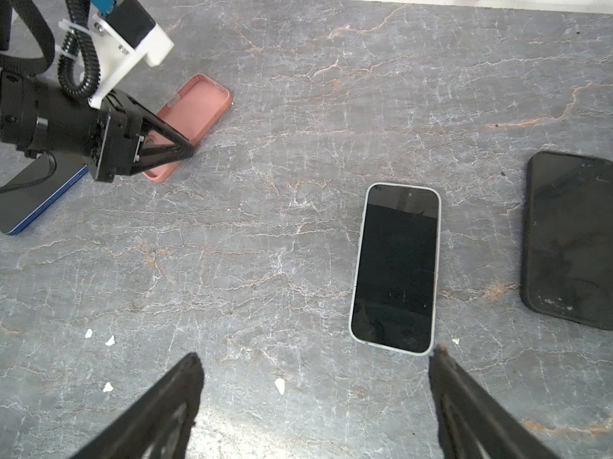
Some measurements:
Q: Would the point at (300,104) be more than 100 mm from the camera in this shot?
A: Yes
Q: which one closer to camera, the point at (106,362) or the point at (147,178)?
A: The point at (106,362)
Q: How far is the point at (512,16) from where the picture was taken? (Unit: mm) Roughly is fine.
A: 316 mm
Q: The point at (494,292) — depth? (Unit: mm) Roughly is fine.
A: 238 mm
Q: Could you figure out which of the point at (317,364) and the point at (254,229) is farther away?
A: The point at (254,229)
